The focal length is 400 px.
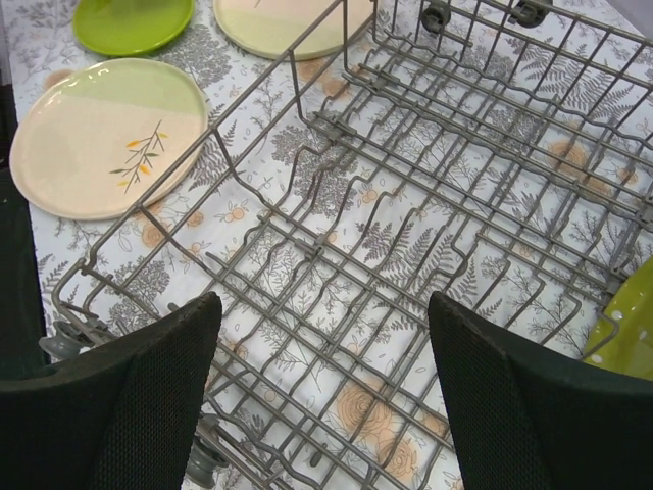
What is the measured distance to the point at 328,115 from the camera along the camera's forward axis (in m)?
0.433

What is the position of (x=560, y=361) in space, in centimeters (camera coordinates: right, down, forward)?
(4.9, 2.3, 8.3)

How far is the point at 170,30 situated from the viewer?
48.3 centimetres

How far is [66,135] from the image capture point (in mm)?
431

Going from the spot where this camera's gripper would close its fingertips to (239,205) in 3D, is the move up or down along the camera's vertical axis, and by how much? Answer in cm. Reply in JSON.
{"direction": "up", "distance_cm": 6.2}

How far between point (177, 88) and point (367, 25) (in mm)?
232

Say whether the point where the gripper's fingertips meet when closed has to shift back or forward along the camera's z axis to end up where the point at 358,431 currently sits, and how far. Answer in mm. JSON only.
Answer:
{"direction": "forward", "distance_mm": 157}

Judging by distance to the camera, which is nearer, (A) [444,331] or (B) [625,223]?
(A) [444,331]

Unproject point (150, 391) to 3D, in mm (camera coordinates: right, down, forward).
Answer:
(-40, 32, 90)

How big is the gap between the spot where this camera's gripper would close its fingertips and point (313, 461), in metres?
0.205

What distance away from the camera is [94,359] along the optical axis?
3.31 inches

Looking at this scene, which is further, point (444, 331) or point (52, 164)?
point (52, 164)

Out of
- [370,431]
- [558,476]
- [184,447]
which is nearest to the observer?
[558,476]

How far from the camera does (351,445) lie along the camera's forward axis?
0.297 meters

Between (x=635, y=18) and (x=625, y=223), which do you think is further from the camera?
(x=635, y=18)

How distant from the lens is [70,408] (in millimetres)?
63

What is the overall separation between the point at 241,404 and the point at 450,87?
384 mm

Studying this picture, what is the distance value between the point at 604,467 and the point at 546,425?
0.010 m

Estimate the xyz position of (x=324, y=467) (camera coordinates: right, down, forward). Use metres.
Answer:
(-0.002, 0.164, 0.300)

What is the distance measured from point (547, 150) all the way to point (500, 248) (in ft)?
0.384

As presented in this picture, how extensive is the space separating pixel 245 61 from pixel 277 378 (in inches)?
14.24

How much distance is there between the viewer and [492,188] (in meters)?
0.387

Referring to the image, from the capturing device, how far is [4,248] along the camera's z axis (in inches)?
15.33

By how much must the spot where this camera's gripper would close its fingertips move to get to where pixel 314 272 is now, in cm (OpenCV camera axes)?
(-1.0, 0.1, 21.5)

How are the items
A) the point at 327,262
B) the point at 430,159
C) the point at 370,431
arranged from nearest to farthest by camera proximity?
the point at 370,431 → the point at 327,262 → the point at 430,159

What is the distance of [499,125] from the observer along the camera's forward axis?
41.6 cm

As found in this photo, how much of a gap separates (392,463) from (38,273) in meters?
0.361
